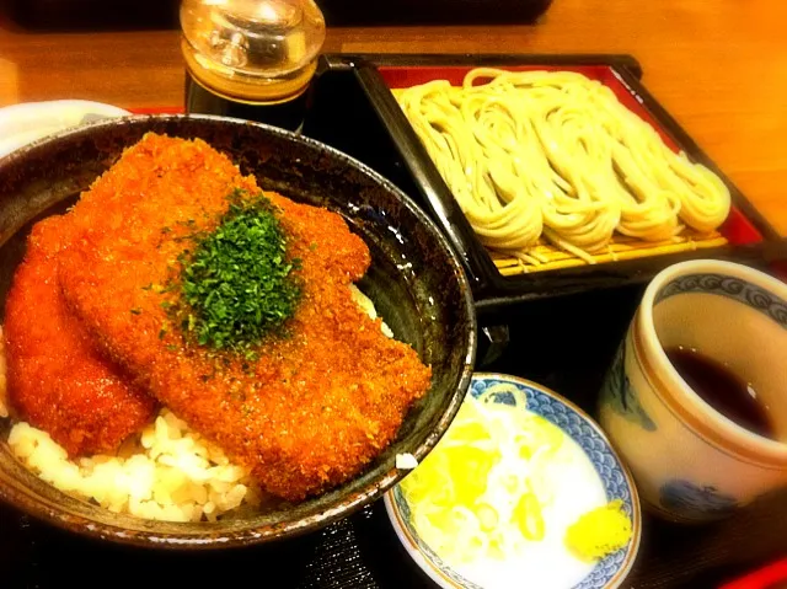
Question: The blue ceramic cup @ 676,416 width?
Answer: 66 millimeters

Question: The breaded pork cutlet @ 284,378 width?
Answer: 79 millimeters

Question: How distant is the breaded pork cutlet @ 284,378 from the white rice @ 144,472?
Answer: 52 millimeters

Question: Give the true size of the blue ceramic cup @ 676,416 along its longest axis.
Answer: 96 millimeters

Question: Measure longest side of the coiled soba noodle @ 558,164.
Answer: 161 millimeters

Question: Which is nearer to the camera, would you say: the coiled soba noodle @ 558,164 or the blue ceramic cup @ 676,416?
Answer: The blue ceramic cup

